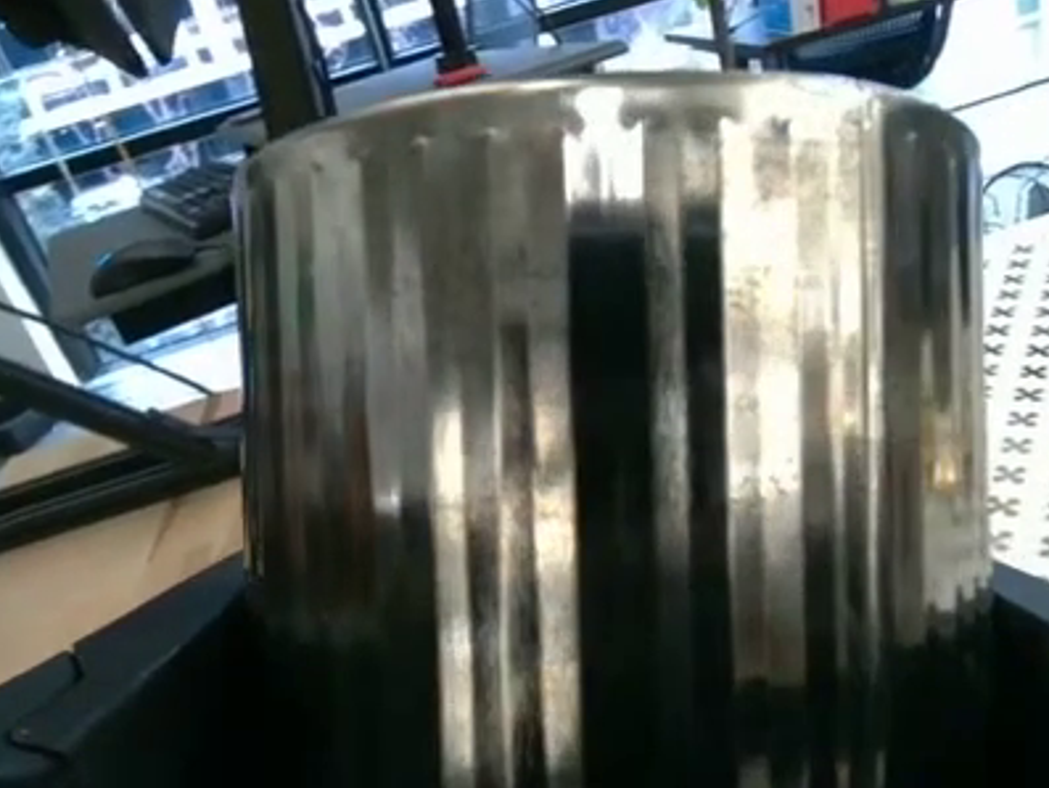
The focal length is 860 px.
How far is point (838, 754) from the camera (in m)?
0.067
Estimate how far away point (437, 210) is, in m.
0.065
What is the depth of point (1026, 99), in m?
3.335
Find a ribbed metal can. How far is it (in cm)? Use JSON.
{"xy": [614, 281], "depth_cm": 6.3}
